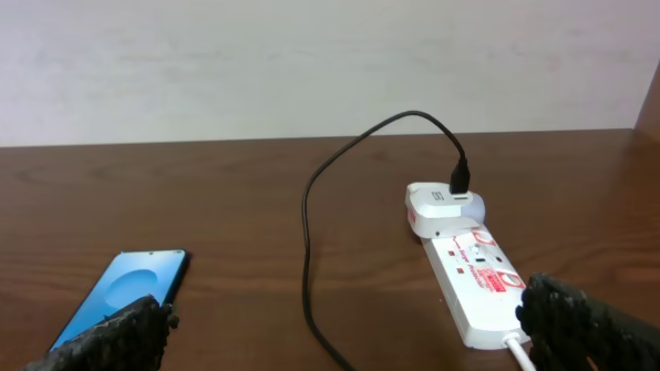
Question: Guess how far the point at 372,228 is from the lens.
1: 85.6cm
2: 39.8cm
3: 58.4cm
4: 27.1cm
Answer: 2

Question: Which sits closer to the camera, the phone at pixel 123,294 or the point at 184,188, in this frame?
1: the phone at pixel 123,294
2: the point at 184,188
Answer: 1

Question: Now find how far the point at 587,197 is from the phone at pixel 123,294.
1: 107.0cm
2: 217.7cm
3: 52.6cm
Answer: 3

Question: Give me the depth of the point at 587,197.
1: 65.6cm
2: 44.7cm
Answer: 2

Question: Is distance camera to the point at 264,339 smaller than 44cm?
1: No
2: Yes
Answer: 2

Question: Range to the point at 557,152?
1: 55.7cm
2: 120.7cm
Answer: 1

